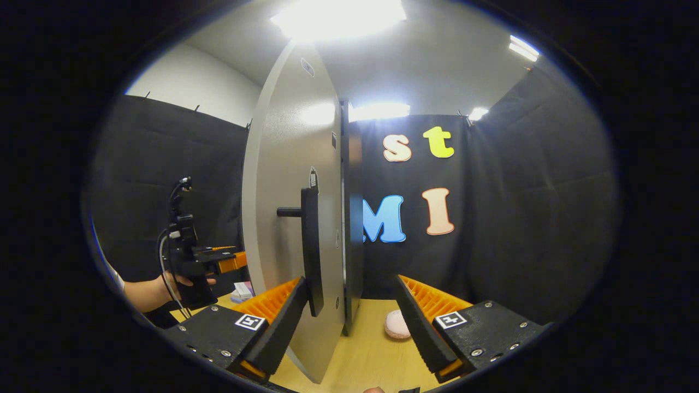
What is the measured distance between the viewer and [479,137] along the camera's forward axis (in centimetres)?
84.6

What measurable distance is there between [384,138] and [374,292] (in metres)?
1.151

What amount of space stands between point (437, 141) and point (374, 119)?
51.1 centimetres

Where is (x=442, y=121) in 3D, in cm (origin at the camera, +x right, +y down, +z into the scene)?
(69.1, -67.8, 106.7)

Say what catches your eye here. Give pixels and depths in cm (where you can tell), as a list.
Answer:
- white door [283, 222]: 14.7 cm
- wooden table [371, 355]
- pink round coaster [397, 324]: 43.2 cm

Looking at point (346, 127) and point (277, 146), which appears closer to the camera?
point (277, 146)

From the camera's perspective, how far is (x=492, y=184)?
0.728 meters

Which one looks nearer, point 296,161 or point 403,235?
point 296,161

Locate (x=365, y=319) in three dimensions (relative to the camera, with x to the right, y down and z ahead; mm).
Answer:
(64, 573, 583)

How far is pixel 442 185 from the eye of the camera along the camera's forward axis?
96.4cm

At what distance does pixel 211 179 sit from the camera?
2.973ft

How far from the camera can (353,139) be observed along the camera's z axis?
1.705 feet

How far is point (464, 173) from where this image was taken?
0.939 meters

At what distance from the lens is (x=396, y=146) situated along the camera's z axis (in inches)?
43.60

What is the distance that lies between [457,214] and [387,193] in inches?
17.86

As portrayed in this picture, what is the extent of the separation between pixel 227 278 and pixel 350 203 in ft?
3.202

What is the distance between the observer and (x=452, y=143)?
39.76 inches

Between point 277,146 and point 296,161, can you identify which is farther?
point 296,161
